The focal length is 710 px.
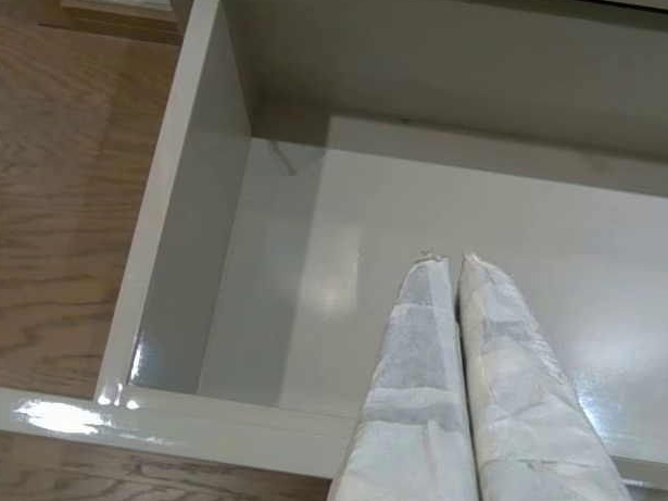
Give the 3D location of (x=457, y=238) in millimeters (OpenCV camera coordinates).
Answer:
(101, -9, 575)

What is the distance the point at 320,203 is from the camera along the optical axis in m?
0.593

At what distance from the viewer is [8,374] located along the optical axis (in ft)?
3.082

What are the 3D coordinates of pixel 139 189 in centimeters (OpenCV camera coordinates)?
(-27.5, -8.4, 105.3)

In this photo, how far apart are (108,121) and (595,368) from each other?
2.707 ft

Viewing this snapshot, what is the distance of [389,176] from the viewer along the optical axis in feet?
1.963

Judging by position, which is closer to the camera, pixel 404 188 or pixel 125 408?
pixel 125 408

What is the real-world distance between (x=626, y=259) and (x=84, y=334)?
0.711m

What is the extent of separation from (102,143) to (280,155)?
22.06 inches

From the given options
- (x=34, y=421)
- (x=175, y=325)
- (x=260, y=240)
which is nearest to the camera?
(x=34, y=421)

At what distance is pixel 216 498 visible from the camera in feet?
2.894

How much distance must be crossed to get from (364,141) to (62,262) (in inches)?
22.75

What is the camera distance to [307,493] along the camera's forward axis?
0.881 m

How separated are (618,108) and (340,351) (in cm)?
27.8

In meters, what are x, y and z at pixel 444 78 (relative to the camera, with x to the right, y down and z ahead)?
(0.083, -0.126, 0.535)

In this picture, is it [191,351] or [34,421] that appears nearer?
[34,421]

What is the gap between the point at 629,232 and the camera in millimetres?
571

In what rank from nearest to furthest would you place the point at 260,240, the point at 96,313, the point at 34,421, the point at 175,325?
1. the point at 34,421
2. the point at 175,325
3. the point at 260,240
4. the point at 96,313

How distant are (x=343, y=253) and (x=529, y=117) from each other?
18.3 centimetres

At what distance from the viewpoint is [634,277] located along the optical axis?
55.7 cm

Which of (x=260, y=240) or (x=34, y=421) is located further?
(x=260, y=240)

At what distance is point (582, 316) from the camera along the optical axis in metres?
0.547

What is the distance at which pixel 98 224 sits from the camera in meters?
1.034
